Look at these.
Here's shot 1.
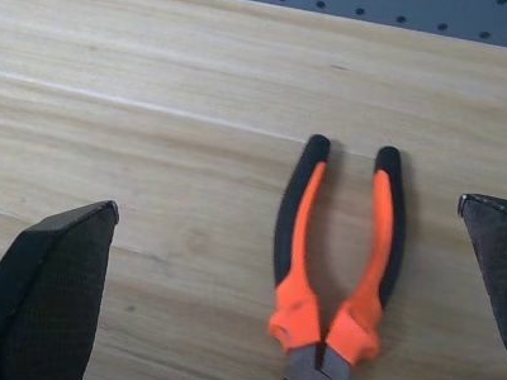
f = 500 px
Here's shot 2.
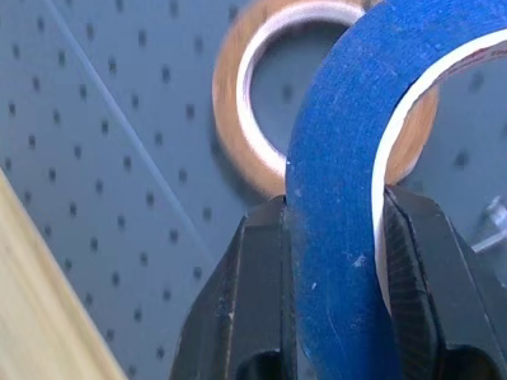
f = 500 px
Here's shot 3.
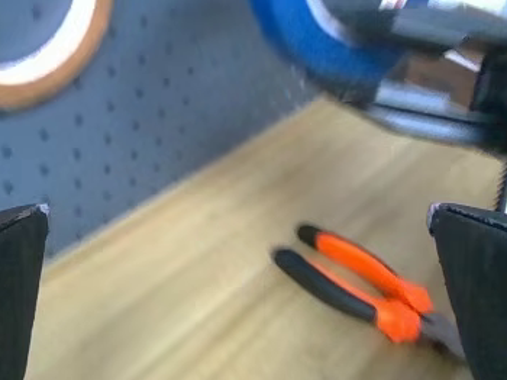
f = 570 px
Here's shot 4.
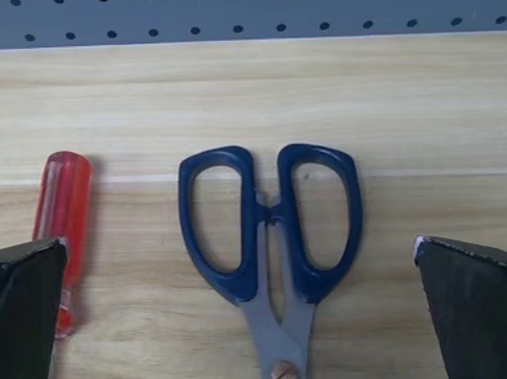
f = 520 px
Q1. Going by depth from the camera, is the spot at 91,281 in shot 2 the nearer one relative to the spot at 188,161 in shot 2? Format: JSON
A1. {"answer": false}

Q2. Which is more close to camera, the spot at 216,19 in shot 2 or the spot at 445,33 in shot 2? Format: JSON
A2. {"answer": "spot at 445,33 in shot 2"}

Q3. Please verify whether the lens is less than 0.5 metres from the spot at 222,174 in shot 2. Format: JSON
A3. {"answer": true}

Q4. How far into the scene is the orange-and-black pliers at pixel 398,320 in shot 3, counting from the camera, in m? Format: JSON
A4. {"answer_m": 0.361}

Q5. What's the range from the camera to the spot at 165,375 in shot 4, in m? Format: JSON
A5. {"answer_m": 0.197}

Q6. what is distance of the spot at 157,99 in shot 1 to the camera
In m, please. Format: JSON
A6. {"answer_m": 0.258}

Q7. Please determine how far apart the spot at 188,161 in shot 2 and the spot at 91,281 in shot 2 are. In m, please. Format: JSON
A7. {"answer_m": 0.094}

